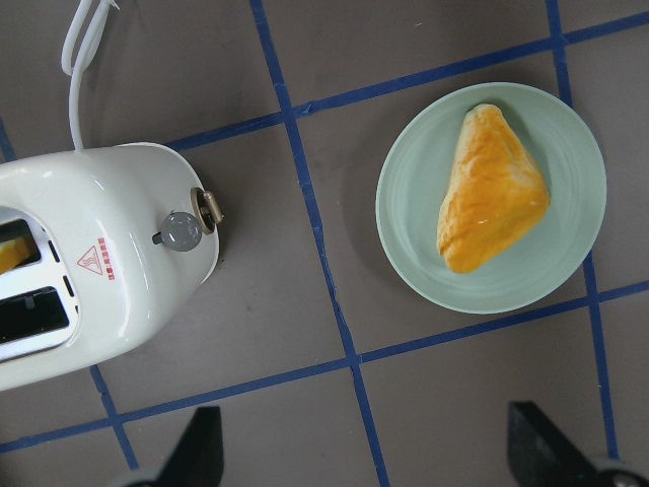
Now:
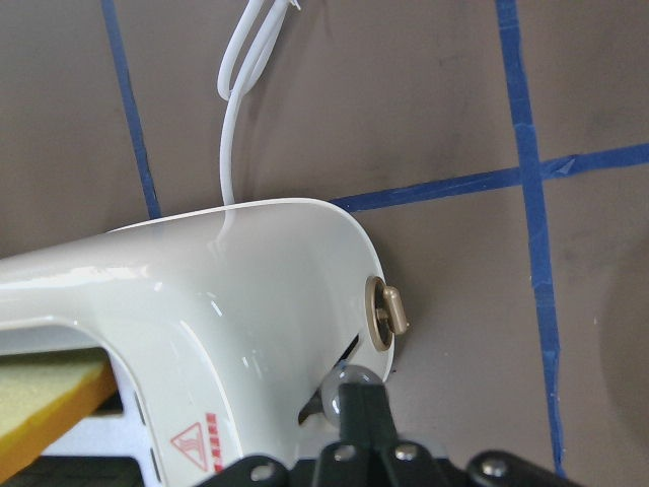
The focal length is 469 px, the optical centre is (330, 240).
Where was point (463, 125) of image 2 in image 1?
[243, 86]
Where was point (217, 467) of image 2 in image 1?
[108, 269]
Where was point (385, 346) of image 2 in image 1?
[210, 230]
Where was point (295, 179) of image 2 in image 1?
[131, 131]
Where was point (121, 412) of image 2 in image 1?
[39, 259]
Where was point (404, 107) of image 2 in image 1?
[203, 76]
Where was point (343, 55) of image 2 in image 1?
[155, 41]
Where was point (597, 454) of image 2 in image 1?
[353, 286]
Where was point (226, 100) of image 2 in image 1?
[70, 75]
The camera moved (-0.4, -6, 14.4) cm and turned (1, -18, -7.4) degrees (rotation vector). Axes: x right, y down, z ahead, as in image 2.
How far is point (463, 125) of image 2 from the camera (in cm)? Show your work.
In image 1: (243, 86)
Lens distortion: small
Without the rotation = (243, 86) rotated by (-1, 18, 7.4) degrees = (411, 95)
Parallax in x = 411 - 463 = -52 px
Pixels from centre = 411 - 330 = 81 px
Depth = (focal length × move right - pixels from centre × move ahead) / parallax = (469 × (-0.4) - 81 × 14.4) / (-52) = (-187.6 - 1166.4) / (-52) = -1354 / (-52) = 26.0 cm
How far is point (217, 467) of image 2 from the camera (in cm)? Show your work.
In image 1: (108, 269)
Lens distortion: small
Without the rotation = (108, 269) rotated by (-1, 18, 7.4) degrees = (267, 257)
Parallax in y = 257 - 467 = -210 px
Pixels from centre = 257 - 240 = 17 px
Depth = (focal length × move down - pixels from centre × move ahead) / parallax = (469 × (-6) - 17 × 14.4) / (-210) = (-2814 - 244.8) / (-210) = -3058.8 / (-210) = 14.6 cm
